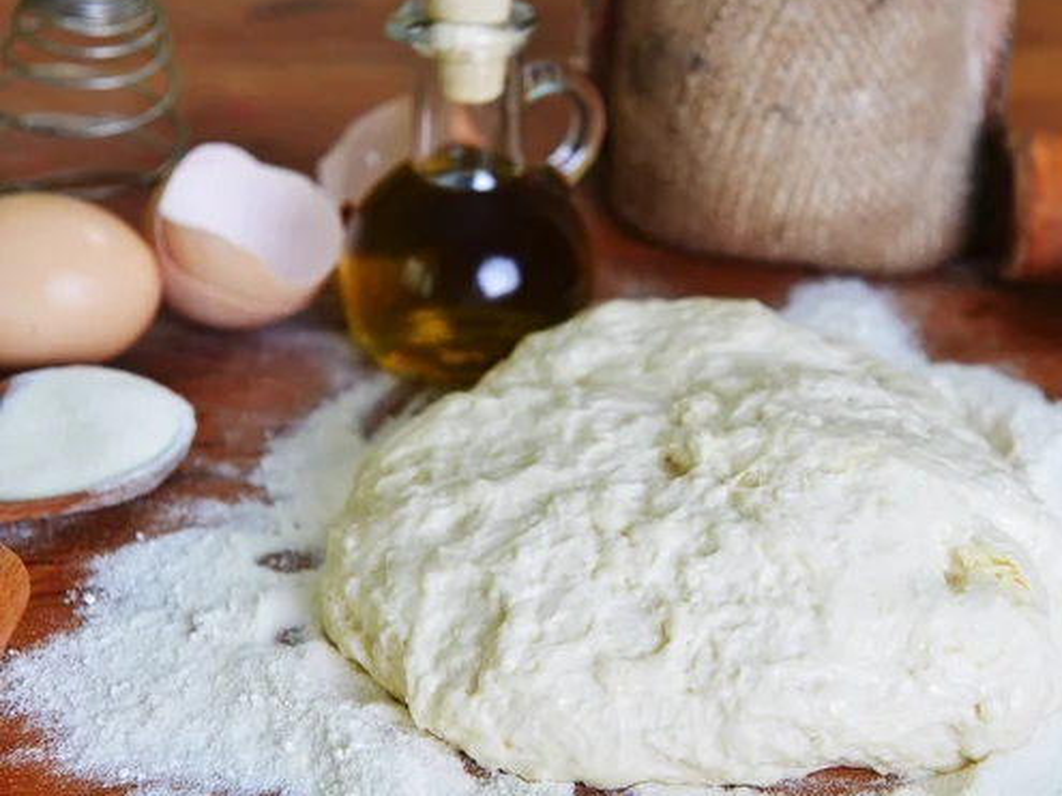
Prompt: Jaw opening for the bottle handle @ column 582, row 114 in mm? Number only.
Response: 21

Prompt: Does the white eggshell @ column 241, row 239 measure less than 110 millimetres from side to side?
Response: Yes.

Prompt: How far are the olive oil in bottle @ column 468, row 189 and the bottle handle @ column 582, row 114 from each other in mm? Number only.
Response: 64

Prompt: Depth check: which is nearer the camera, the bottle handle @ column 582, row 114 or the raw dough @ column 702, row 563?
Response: raw dough

